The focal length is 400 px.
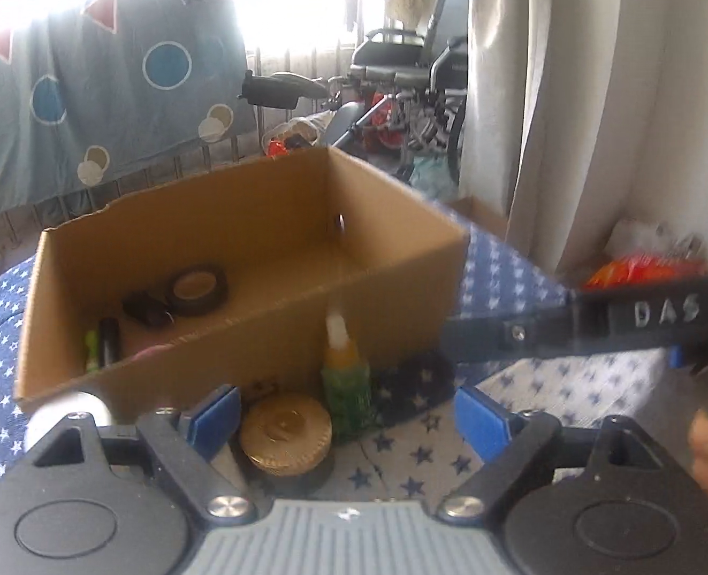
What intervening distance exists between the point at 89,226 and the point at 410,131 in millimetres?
1276

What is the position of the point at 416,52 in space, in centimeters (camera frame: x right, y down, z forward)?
(30.0, -113.2, 166.7)

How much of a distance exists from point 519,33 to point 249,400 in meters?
1.159

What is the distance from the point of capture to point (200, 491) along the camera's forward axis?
6.3 centimetres

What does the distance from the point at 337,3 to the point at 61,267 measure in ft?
6.672

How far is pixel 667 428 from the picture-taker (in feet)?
0.879

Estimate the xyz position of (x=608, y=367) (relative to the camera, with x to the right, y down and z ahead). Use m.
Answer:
(0.250, 0.077, 0.330)

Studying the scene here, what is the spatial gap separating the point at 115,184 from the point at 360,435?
1.864m

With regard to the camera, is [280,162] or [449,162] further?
[449,162]

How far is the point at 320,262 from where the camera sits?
454 mm

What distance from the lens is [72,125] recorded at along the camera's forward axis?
52.03 inches

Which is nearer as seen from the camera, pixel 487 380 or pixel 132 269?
pixel 487 380

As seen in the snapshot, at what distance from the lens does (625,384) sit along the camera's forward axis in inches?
12.27

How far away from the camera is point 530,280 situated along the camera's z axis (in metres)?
0.436

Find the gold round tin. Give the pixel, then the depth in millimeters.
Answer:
(286, 433), 236 millimeters

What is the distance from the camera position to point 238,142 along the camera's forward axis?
1859 mm

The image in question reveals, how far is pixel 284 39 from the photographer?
1.702 meters

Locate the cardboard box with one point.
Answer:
(258, 361)

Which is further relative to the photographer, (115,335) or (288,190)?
(288,190)
